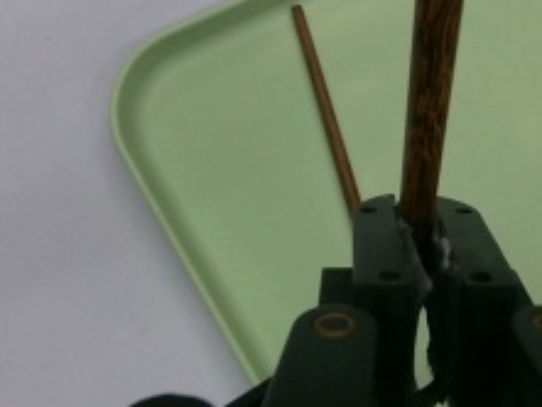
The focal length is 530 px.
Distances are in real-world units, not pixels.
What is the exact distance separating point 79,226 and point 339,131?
101mm

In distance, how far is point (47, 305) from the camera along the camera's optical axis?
19.8 centimetres

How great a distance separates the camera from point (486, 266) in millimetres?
78

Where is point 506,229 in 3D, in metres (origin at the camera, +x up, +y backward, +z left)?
(-0.010, -0.202, -0.095)

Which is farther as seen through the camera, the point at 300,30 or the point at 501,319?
the point at 300,30

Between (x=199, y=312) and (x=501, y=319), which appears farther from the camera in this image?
(x=199, y=312)

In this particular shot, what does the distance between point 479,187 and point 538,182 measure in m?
0.026

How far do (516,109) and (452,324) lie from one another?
0.536 feet

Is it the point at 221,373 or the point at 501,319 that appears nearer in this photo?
the point at 501,319

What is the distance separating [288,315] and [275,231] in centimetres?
3.1

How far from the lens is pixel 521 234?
0.662 feet

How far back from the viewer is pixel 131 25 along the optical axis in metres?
0.216

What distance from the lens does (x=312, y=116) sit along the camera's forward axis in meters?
0.209

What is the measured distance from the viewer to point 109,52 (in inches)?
8.44

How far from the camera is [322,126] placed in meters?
0.208

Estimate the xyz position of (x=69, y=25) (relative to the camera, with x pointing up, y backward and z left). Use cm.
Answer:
(6.7, -21.6, 7.4)

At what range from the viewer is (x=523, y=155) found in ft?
0.678

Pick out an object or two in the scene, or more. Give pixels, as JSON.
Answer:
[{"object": "chopstick", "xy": [432, 57]}]
